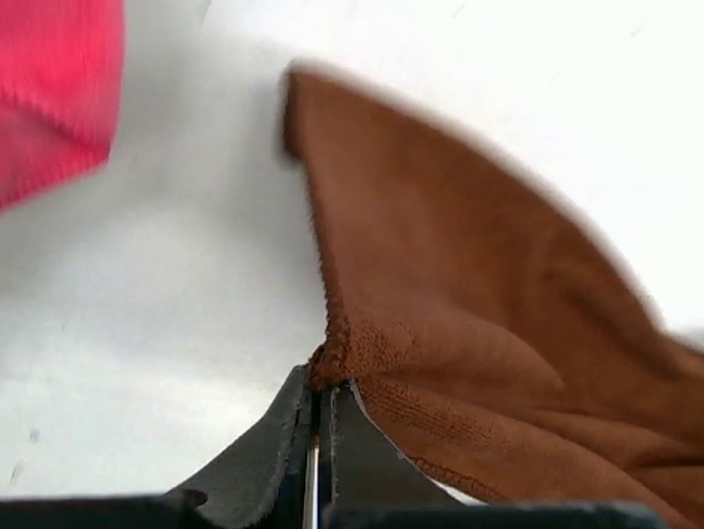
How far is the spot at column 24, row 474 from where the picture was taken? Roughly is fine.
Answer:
The camera's distance to the spot at column 24, row 474 comes out to 306mm.
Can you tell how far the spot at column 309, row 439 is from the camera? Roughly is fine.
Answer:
Seen from the camera, the spot at column 309, row 439 lies at a depth of 97mm.
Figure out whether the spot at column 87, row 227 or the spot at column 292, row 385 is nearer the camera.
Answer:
Comparing the spot at column 292, row 385 and the spot at column 87, row 227, the smaller distance from the camera belongs to the spot at column 292, row 385.
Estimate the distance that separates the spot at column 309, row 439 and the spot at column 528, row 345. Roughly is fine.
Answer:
The Euclidean distance from the spot at column 309, row 439 to the spot at column 528, row 345 measures 293mm.
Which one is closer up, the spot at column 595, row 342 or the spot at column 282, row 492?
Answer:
Of the spot at column 595, row 342 and the spot at column 282, row 492, nearest the camera position is the spot at column 282, row 492.
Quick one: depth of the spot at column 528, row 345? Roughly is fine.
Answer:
The distance between the lens and the spot at column 528, row 345 is 364mm.
